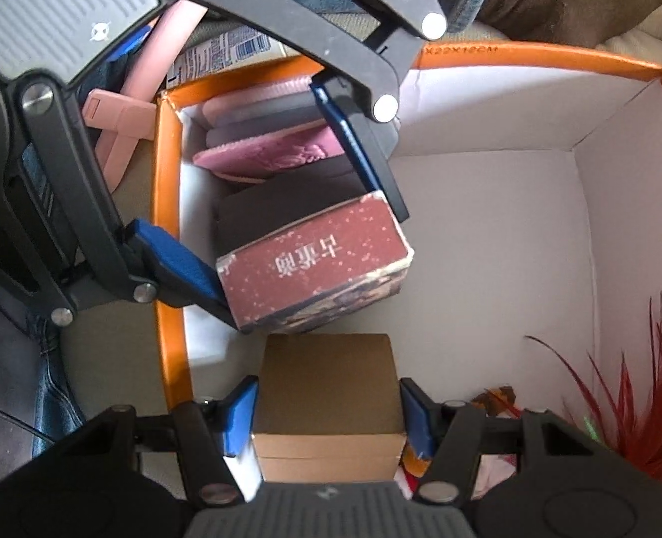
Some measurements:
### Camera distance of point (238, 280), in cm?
The camera is 10.9 centimetres from point (238, 280).

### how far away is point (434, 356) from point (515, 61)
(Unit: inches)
Roughly 5.4 inches.

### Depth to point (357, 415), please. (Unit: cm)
About 10.5 centimetres from the camera.

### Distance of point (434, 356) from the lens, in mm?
Point (434, 356) sits about 177 millimetres away.

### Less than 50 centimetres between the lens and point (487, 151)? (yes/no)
Yes.

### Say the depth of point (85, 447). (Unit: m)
It's 0.064 metres away.

